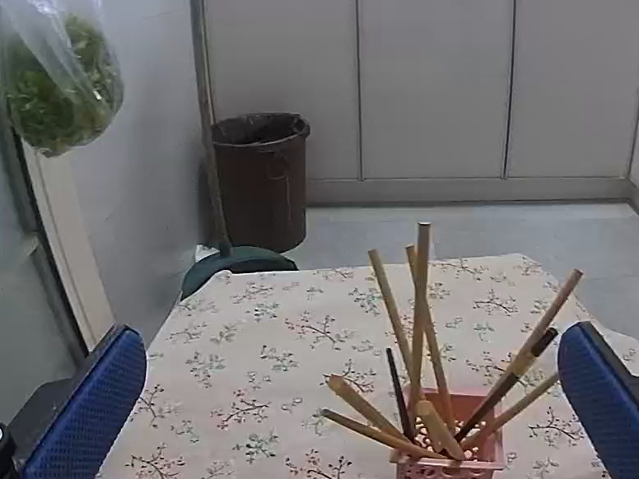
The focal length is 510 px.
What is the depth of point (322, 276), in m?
0.68
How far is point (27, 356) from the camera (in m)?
0.40
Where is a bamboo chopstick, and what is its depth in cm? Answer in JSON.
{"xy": [398, 443], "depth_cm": 29.6}
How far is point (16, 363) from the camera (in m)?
0.38
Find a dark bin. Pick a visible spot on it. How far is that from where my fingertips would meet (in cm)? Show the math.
Where the fingertips would meet: pixel (354, 321), depth ≈ 13.1 cm
Dark bin: pixel (256, 150), depth ≈ 110.9 cm
Ahead = object depth − fingertip depth = 110.9 − 13.1 = 97.8 cm
Right of the fingertips ≈ -21.9 cm
Down from the fingertips ≈ -12.1 cm
Total distance = √(ahead² + right² + down²) = √(97.8² + (-21.9)² + (-12.1)²) = 100.9 cm
